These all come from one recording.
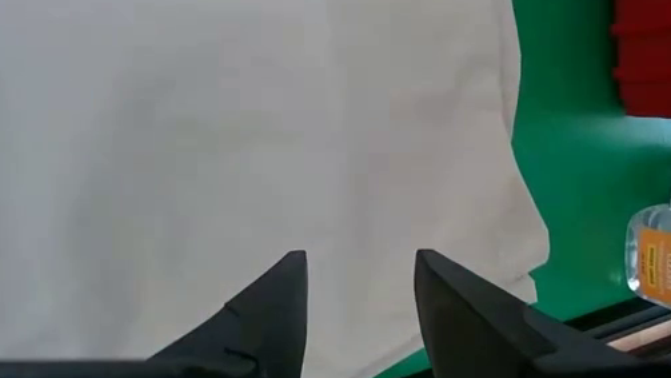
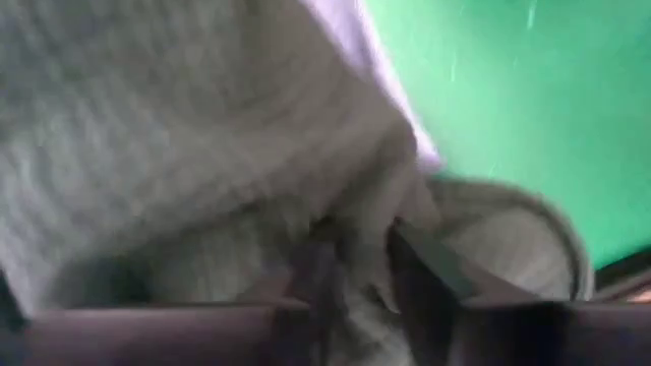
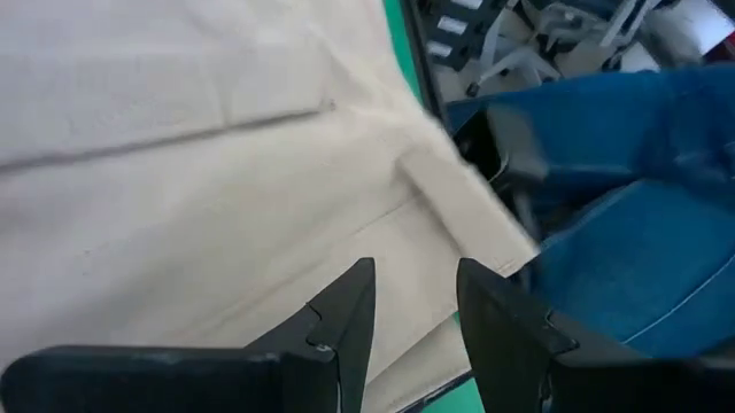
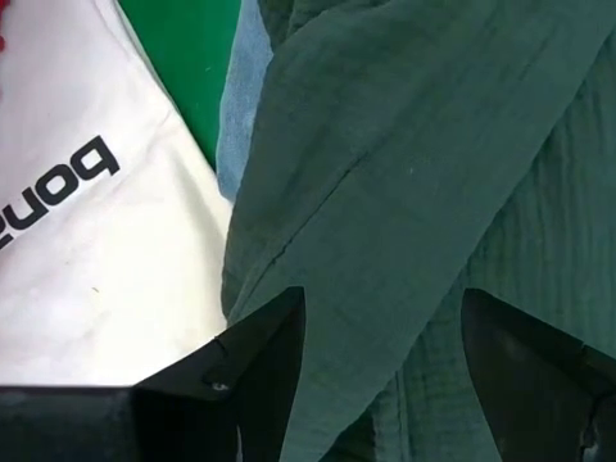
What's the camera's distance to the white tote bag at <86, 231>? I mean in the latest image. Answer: 27 centimetres
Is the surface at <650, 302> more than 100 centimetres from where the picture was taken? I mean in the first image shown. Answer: no
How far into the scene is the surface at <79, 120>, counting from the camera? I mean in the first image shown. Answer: 18 centimetres
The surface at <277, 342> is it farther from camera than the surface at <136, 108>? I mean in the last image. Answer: no
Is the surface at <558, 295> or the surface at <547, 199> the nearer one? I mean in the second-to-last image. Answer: the surface at <558, 295>
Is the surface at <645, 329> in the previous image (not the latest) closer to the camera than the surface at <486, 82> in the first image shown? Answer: no
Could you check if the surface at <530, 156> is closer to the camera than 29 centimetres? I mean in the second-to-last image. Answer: yes
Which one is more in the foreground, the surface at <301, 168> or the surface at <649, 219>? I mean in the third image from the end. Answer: the surface at <301, 168>
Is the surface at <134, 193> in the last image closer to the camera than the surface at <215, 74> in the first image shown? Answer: no
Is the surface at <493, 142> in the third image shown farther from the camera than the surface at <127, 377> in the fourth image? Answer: no
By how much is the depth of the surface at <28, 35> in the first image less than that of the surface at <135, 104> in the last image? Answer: 9 centimetres
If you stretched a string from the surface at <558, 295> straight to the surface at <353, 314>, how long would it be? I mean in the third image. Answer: 38 centimetres
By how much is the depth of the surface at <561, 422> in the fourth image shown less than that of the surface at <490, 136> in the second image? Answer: 14 centimetres
